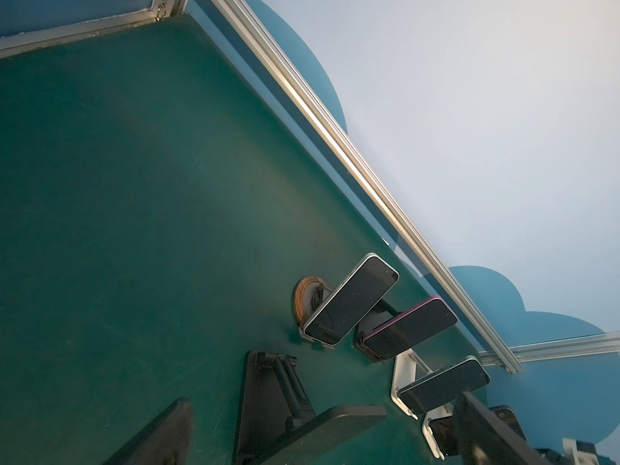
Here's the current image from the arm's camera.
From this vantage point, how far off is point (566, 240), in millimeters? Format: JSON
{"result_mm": 506}
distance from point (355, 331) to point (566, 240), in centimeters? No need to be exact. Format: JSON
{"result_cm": 48}
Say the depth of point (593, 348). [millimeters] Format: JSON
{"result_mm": 628}
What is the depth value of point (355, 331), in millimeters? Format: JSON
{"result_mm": 440}
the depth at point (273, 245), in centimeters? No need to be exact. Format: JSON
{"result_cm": 39}
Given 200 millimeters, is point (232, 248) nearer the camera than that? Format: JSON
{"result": false}
